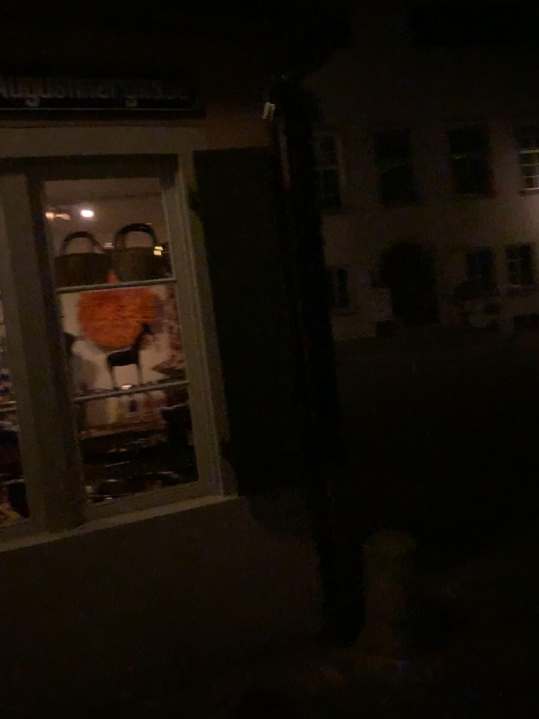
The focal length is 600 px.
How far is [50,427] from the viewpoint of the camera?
253cm

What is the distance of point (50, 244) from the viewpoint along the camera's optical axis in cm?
250

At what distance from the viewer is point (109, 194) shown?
3934 millimetres

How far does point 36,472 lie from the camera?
250cm

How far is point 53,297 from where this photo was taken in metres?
2.50

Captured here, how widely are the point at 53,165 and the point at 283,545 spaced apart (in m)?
1.94

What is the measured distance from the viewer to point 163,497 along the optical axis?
2.73 meters

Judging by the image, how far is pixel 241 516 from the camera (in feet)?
8.90

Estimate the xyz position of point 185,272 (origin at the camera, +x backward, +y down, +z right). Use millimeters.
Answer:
(-2670, -353, -370)

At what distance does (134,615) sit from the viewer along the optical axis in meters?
2.56

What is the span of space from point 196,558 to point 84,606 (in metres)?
0.50

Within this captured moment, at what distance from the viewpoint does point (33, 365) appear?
98.5 inches

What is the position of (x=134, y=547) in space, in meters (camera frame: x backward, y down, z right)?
(-2.56, 0.84, -0.57)

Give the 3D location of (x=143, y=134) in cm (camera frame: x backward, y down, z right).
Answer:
(-258, -93, -54)
